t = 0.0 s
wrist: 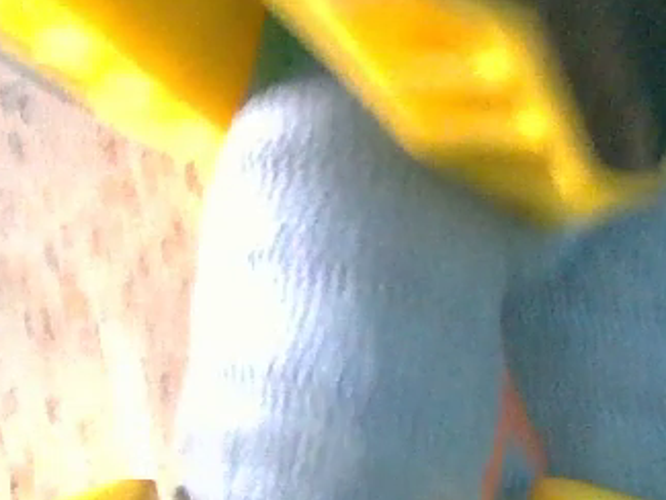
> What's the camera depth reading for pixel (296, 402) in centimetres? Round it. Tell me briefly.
It's about 7 cm away.
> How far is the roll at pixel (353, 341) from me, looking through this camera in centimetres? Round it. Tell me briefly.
I'd say 7 cm.
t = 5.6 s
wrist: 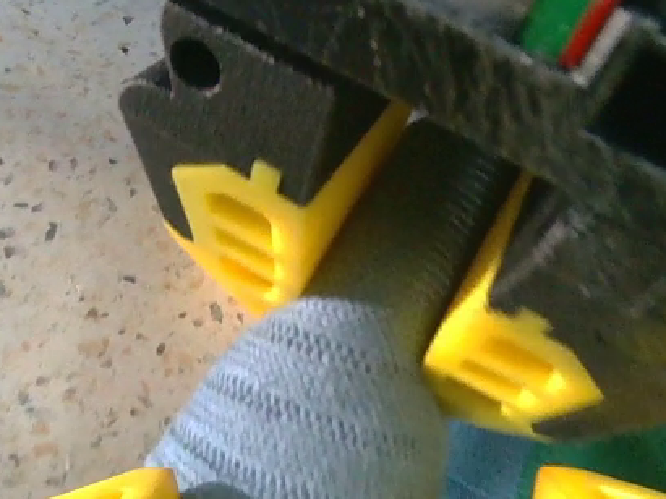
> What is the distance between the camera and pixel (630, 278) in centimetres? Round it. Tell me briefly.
5 cm.
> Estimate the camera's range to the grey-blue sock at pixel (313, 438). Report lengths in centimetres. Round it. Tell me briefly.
9 cm, roughly.
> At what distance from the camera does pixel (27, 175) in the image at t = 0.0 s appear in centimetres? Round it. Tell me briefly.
Close to 14 cm.
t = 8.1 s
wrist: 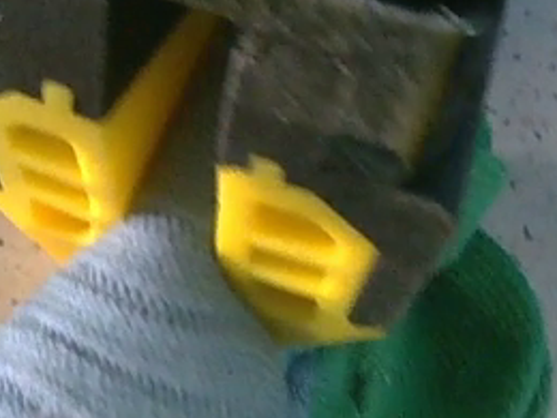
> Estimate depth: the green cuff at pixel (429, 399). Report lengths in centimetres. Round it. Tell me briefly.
Roughly 17 cm.
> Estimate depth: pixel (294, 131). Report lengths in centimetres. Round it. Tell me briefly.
8 cm or so.
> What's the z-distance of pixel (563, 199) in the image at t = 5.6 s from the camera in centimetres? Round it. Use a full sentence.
Pixel (563, 199) in the image at t = 5.6 s sits about 5 cm away.
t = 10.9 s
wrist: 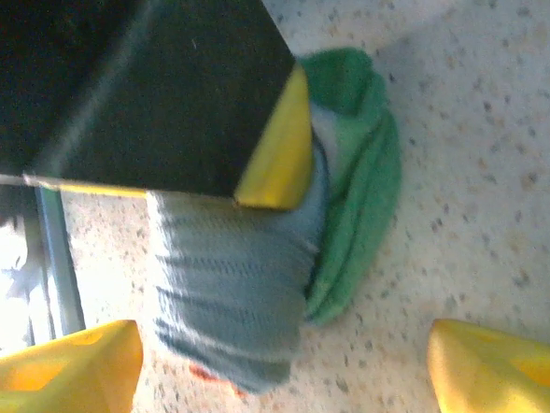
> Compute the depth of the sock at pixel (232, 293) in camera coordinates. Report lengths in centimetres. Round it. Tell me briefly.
About 10 cm from the camera.
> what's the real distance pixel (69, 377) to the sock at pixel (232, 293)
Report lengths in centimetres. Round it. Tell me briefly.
Around 4 cm.
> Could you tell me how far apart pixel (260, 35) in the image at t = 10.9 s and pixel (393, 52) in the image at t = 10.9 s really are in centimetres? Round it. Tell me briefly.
About 6 cm.
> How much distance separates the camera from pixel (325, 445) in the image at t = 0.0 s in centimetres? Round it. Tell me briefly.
Roughly 7 cm from the viewpoint.
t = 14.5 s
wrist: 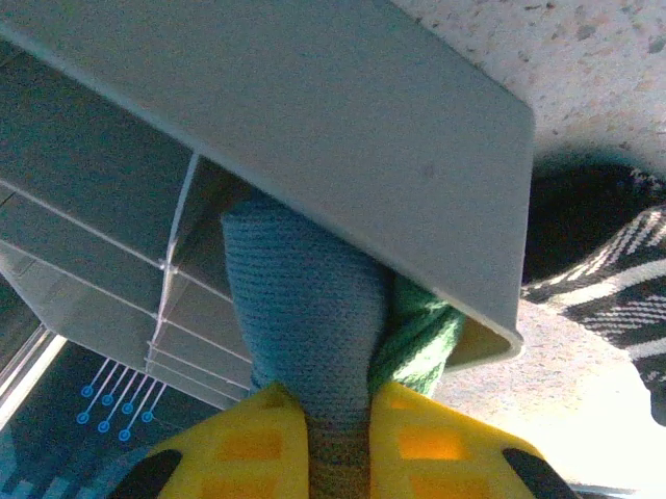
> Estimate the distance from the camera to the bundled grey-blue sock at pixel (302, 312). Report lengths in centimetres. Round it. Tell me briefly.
Maybe 8 cm.
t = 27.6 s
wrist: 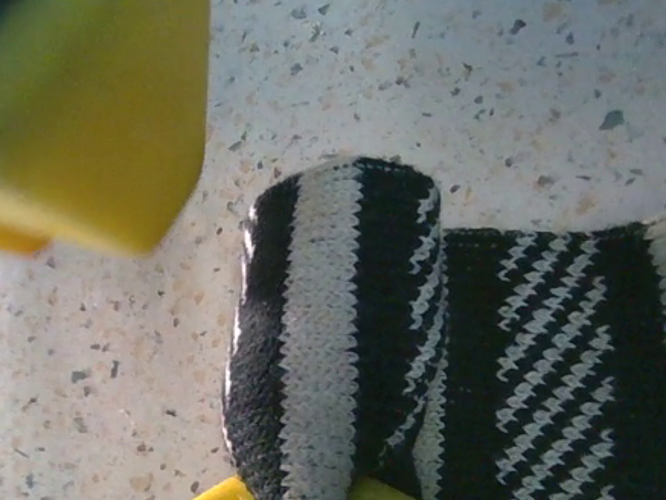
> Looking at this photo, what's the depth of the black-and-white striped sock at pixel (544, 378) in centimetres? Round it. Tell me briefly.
9 cm from the camera.
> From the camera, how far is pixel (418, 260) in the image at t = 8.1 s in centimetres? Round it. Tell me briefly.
The depth is 9 cm.
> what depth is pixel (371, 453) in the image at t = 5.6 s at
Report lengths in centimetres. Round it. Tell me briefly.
The depth is 9 cm.
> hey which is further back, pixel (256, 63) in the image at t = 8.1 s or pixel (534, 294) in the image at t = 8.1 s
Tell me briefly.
It's pixel (534, 294) in the image at t = 8.1 s.
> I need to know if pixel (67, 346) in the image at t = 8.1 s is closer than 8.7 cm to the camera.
no
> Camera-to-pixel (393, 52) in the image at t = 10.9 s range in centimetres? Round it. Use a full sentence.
Pixel (393, 52) in the image at t = 10.9 s sits about 12 cm away.
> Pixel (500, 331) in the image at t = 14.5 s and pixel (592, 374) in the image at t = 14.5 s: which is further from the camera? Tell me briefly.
Pixel (592, 374) in the image at t = 14.5 s is further.
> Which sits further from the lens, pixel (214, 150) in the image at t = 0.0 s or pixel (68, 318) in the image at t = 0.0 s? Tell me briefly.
I think pixel (68, 318) in the image at t = 0.0 s.
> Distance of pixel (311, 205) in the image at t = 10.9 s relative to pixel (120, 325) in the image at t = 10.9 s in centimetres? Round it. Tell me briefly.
I get 6 cm.
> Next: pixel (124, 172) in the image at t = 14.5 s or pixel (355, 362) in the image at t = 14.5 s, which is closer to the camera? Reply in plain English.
Pixel (355, 362) in the image at t = 14.5 s, by the look of it.
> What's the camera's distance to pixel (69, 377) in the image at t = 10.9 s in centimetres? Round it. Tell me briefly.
7 cm.
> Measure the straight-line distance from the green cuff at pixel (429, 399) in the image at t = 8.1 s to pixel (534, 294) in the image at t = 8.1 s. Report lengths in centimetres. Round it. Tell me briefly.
Looks like 3 cm.
